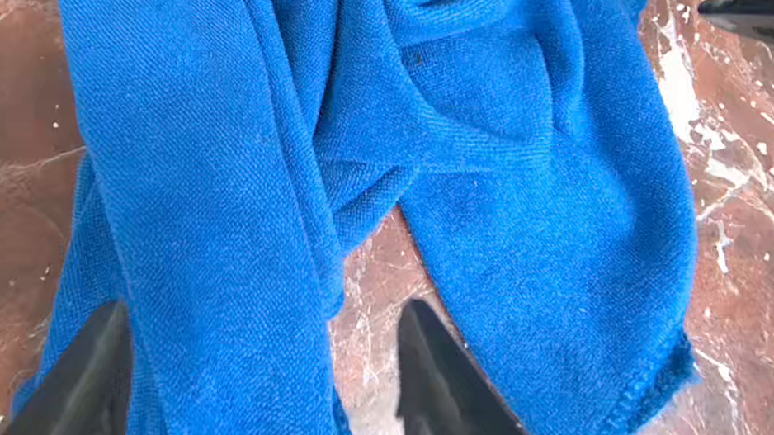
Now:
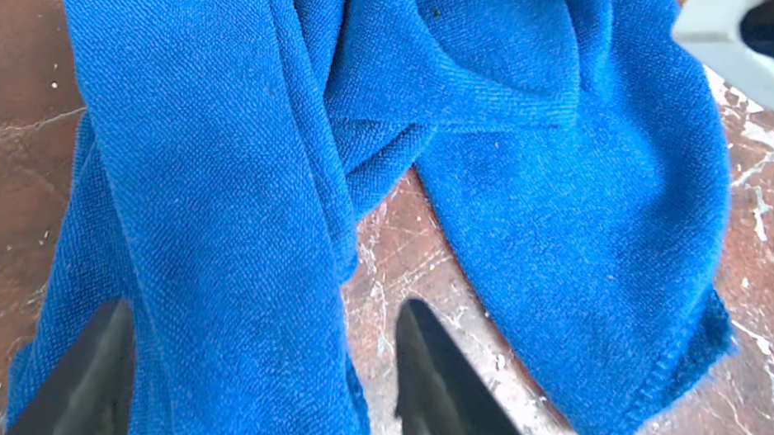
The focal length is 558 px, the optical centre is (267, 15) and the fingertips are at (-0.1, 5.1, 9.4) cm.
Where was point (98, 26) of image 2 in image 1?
[100, 74]
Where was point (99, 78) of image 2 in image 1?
[100, 124]
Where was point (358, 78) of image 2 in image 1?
[345, 123]
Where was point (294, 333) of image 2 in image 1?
[284, 370]
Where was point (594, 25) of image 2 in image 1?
[567, 70]
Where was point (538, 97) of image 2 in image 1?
[513, 142]
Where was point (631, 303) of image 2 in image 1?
[601, 335]
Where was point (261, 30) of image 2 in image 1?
[255, 78]
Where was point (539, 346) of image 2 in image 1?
[513, 376]
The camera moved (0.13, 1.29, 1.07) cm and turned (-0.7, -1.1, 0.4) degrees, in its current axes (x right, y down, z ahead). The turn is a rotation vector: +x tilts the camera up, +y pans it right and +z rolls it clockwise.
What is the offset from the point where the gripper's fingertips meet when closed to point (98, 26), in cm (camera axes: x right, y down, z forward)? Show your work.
In image 1: (100, 74)
Lens distortion: small, but non-square pixels can throw off triangulation
Depth by eye ≈ 17.3 cm
Right of the camera = (x - centre x) * depth / focal length = (98 - 267) * 17.3 / 558 = -5.2 cm
Down from the camera = (y - centre y) * depth / focal length = (26 - 15) * 17.3 / 558 = 0.3 cm
From the fingertips = (right, down, depth) - fingertips = (-5.2, 0.3, 17.3) - (-0.1, 5.1, 9.4) = (-5.1, -4.8, 7.9) cm
Would closing now pinch that exact spot? no
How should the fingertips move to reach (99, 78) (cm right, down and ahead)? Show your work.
In image 1: (100, 124)
Lens distortion: small
With the camera's turn undone = (100, 124) rotated by (0.7, 1.1, -0.4) degrees = (113, 117)
Shift in y = 117 - 78 = 39 px
Pixels from centre = 117 - 15 = 102 px
Depth = (focal length * move down - pixels from centre * move ahead) / shift = (558 * 1.29 - 102 * 1.07) / 39 = (719.82 - 109.14) / 39 = 610.68 / 39 = 15.7 cm
Right of the camera ≈ -4.7 cm
Down from the camera ≈ 1.6 cm
From the fingertips = (right, down, depth) - fingertips = (-4.7, 1.6, 15.7) - (-0.1, 5.1, 9.4) = (-4.6, -3.5, 6.3) cm
Would closing now pinch that exact spot? no
